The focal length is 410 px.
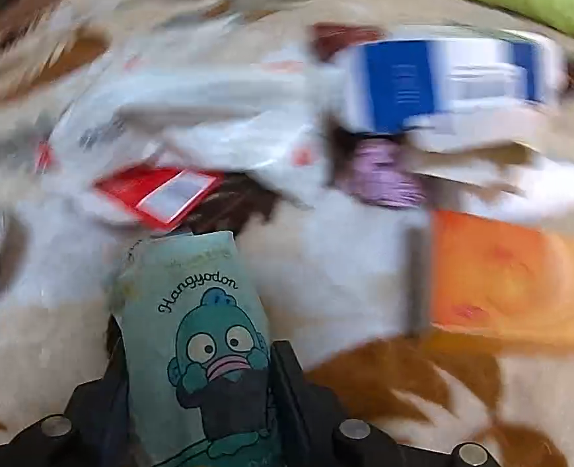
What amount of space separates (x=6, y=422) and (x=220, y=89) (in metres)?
0.154

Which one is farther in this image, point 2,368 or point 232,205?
point 232,205

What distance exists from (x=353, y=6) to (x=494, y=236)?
249 mm

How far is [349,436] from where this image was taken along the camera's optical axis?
77 mm

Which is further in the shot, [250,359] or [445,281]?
[445,281]

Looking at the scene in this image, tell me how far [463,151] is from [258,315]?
0.089 metres

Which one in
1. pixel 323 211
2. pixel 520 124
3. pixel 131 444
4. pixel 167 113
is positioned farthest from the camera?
pixel 323 211

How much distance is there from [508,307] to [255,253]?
0.097m

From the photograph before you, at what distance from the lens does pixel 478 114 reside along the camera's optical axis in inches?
4.81

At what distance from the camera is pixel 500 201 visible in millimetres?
141

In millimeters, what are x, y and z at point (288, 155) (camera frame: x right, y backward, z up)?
(1, -164, 32)

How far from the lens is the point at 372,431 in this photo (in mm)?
79

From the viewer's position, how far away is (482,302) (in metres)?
0.121

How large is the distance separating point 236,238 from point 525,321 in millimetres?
114

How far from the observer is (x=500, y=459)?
0.107 m

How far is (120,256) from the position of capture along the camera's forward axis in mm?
158

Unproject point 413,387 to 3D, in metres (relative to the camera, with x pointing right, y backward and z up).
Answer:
(0.044, -0.126, -0.050)

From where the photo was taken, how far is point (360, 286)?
0.492 feet

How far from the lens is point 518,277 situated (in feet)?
0.407

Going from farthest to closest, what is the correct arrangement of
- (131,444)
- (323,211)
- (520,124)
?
1. (323,211)
2. (520,124)
3. (131,444)

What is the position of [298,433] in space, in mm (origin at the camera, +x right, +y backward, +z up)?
(4, -80, -42)

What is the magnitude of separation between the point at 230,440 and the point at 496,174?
0.120 m
